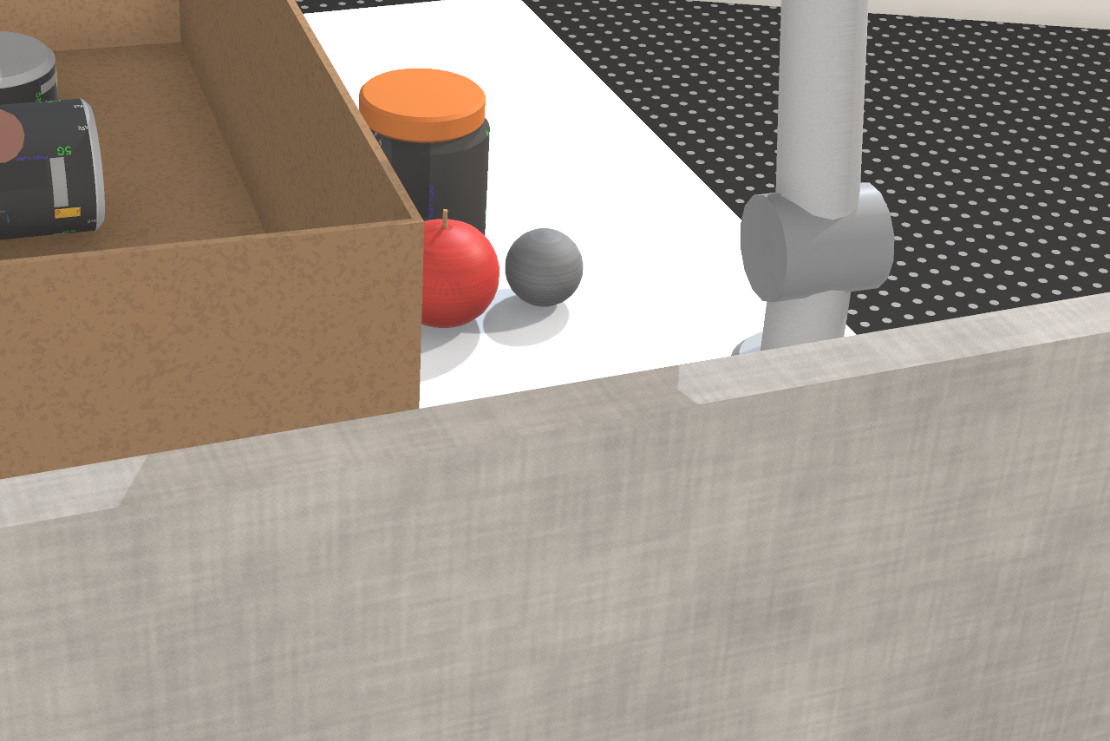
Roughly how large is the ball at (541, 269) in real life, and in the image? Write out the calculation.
True span ~ 4.2 cm
Endpoints: (516, 294), (571, 240)
Span in pixels = sqrt((571 - 516)**2 + (294 - 240)**2) = 77 px
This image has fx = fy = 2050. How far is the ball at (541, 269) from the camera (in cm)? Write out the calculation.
Distance = focal length * true span / span in pixels = 2050 * 4.2 / 77 = 111.8 cm
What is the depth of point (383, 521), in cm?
52.7
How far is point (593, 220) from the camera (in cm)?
121.9
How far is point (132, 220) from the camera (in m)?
1.18
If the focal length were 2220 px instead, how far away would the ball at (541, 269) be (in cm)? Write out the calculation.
Distance = focal length * true span / span in pixels = 2220 * 4.2 / 77 = 121.1 cm
